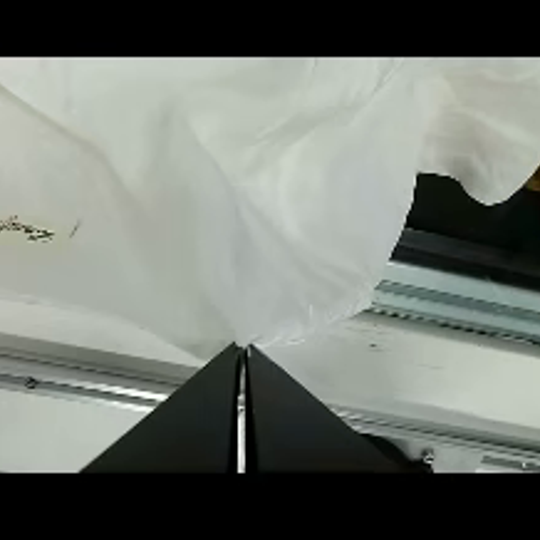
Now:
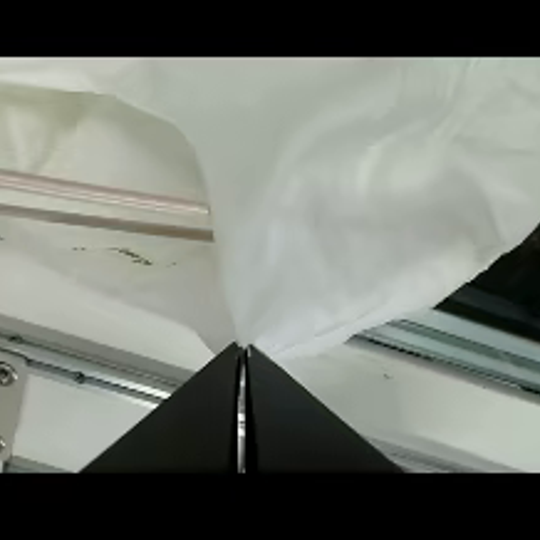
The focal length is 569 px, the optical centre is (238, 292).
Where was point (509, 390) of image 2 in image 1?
[505, 344]
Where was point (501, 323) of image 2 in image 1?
[495, 275]
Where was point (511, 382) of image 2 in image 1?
[507, 336]
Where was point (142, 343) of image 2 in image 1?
[98, 337]
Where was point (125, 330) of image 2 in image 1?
[76, 325]
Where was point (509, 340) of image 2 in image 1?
[504, 292]
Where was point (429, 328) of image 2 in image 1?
[417, 288]
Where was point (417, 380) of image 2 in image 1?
[407, 344]
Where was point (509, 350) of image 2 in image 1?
[504, 303]
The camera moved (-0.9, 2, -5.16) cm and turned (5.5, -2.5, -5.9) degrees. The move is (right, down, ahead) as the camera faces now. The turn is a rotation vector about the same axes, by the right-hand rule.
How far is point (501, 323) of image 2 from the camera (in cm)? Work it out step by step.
In image 1: (495, 275)
Lens distortion: small
With the camera's turn undone = (495, 275) rotated by (-5.5, 2.5, 5.9) degrees = (524, 358)
Shift in y = 358 - 323 = 35 px
Pixels from centre = 358 - 292 = 66 px
Depth = (focal length * move down - pixels from centre * move ahead) / shift = (569 * 2 - 66 * (-5.16)) / 35 = (1138 - (-340.56)) / 35 = 1478.56 / 35 = 42.2 cm
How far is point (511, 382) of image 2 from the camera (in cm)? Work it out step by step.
In image 1: (507, 336)
Lens distortion: small
With the camera's turn undone = (507, 336) rotated by (-5.5, 2.5, 5.9) degrees = (533, 423)
Shift in y = 423 - 382 = 41 px
Pixels from centre = 423 - 292 = 131 px
Depth = (focal length * move down - pixels from centre * move ahead) / shift = (569 * 2 - 131 * (-5.16)) / 41 = (1138 - (-675.96)) / 41 = 1813.96 / 41 = 44.2 cm
